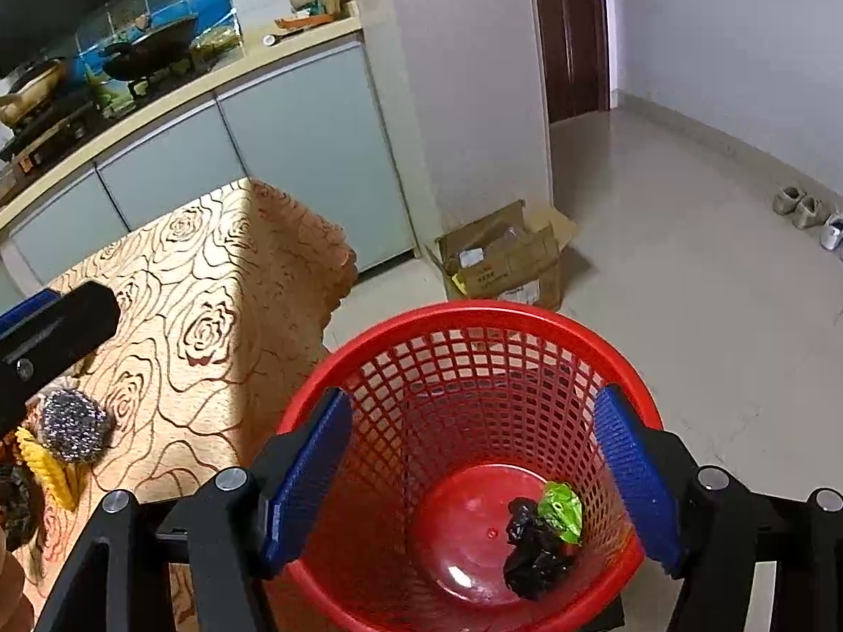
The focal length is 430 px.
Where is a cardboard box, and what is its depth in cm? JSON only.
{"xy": [513, 247], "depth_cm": 100.1}
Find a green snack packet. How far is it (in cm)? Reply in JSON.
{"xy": [560, 507], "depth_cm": 29.0}
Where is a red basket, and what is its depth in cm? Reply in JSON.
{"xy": [470, 400], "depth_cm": 31.5}
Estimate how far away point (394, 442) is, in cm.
30.2
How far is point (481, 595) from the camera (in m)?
0.279
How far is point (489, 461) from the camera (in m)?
0.367
